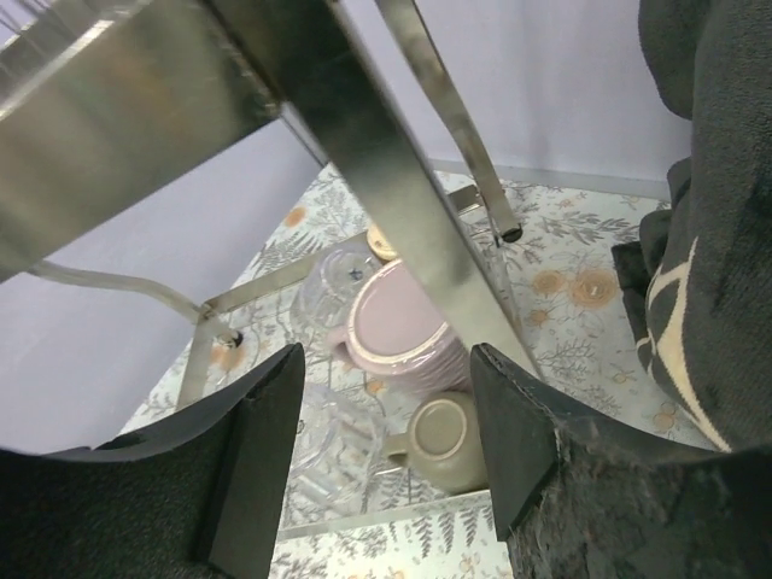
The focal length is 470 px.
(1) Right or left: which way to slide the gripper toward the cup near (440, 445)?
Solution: right
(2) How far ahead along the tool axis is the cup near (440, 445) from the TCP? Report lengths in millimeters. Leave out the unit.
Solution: 36
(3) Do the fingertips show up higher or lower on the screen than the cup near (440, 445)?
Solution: higher
